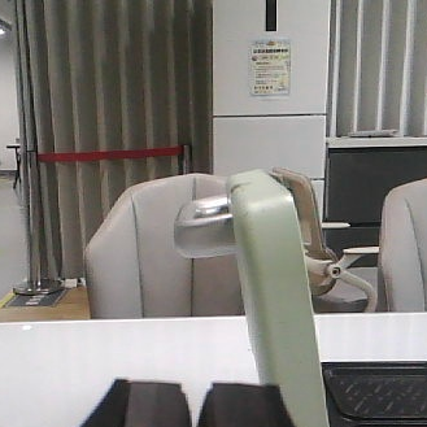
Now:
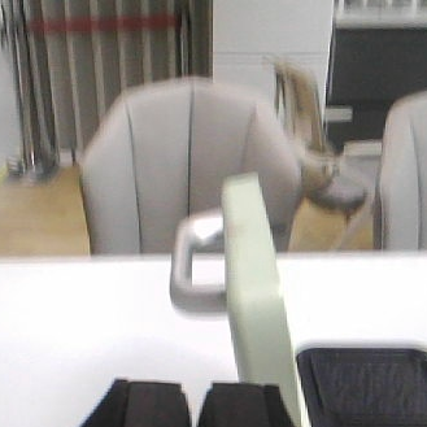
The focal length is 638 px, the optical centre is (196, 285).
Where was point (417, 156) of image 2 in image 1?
[416, 233]
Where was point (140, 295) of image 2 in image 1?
[143, 346]
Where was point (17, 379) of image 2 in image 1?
[11, 414]
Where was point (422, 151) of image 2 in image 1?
[421, 229]
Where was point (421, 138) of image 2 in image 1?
[419, 216]
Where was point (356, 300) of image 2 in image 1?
[367, 347]
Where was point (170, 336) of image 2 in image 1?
[174, 377]
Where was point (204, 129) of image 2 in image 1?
hidden
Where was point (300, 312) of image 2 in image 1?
hidden
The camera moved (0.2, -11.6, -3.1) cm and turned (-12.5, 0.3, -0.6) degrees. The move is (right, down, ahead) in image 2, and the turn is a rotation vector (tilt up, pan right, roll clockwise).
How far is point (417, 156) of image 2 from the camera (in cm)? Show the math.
In image 1: (416, 233)
Lens distortion: small
Corrected for the turn = (416, 233) rotated by (12.5, -0.3, 0.6) degrees = (423, 91)
Shift in y = 91 − 156 = -65 px
Pixels from centre = 91 − 285 = -194 px
Depth = (focal length × move down − pixels from centre × move ahead) / shift = (638 × (-11.6) − (-194) × (-3.1)) / (-65) = (-7400.8 − 601.4) / (-65) = -8002.2 / (-65) = 123.1 cm
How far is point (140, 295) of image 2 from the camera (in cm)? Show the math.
In image 1: (143, 346)
Lens distortion: small
Corrected for the turn = (143, 346) rotated by (12.5, -0.3, 0.6) degrees = (140, 206)
Shift in y = 206 − 295 = -89 px
Pixels from centre = 206 − 285 = -79 px
Depth = (focal length × move down − pixels from centre × move ahead) / shift = (638 × (-11.6) − (-79) × (-3.1)) / (-89) = (-7400.8 − 244.9) / (-89) = -7645.7 / (-89) = 85.9 cm
